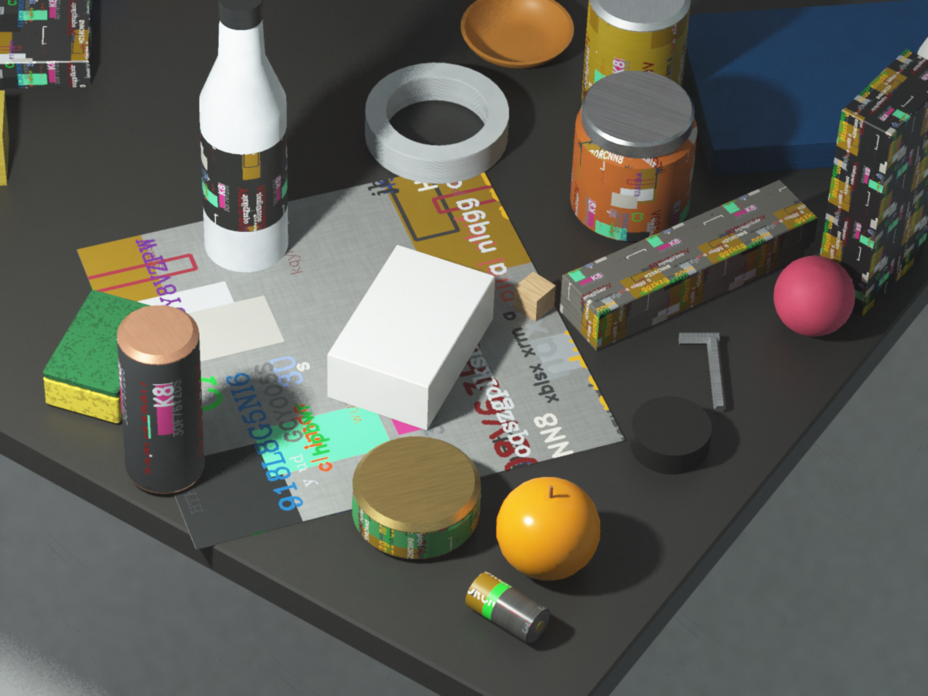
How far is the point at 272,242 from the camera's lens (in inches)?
94.36

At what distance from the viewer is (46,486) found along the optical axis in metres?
3.163

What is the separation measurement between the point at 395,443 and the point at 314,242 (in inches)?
9.27

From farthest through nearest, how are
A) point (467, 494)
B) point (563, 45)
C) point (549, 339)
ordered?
1. point (563, 45)
2. point (549, 339)
3. point (467, 494)

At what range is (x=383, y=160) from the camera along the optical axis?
2.482 meters

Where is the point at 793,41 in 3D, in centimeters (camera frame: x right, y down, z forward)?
(25.0, -23.2, 255.9)

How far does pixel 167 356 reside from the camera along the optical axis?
85.25 inches

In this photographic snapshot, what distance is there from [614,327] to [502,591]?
26.1 centimetres

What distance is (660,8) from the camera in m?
2.454

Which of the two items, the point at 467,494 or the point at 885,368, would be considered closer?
the point at 467,494

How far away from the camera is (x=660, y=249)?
2385mm

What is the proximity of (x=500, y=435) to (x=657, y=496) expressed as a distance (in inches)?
4.62

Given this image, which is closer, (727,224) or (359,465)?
(359,465)

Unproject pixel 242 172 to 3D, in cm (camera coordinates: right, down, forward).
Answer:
(-15.3, -12.2, 233.6)

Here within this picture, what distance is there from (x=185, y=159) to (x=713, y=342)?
0.422 meters

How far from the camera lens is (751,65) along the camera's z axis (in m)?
2.539

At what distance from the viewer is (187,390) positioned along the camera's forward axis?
2194 millimetres
